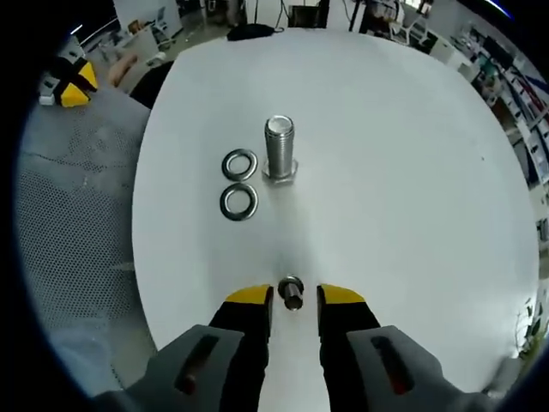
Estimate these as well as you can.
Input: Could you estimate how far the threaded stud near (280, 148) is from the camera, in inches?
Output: 4.7in
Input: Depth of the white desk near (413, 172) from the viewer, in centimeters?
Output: 17.8cm
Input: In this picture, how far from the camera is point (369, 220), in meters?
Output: 0.160m
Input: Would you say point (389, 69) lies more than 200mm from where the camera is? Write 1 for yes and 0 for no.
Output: 1
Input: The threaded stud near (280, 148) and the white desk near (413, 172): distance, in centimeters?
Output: 16.7cm
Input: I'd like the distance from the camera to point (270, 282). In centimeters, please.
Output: 14.2cm
